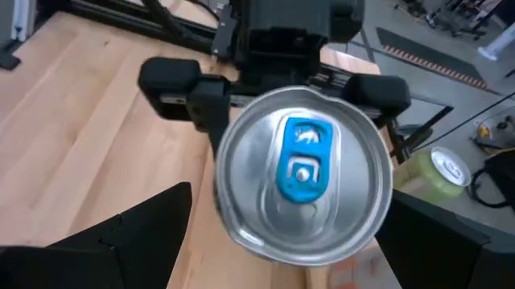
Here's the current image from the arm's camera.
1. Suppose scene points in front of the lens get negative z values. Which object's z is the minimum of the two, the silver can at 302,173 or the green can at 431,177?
The green can
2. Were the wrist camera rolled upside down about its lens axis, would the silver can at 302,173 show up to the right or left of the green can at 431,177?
Right
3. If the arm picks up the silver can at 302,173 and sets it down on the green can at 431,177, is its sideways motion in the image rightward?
Yes
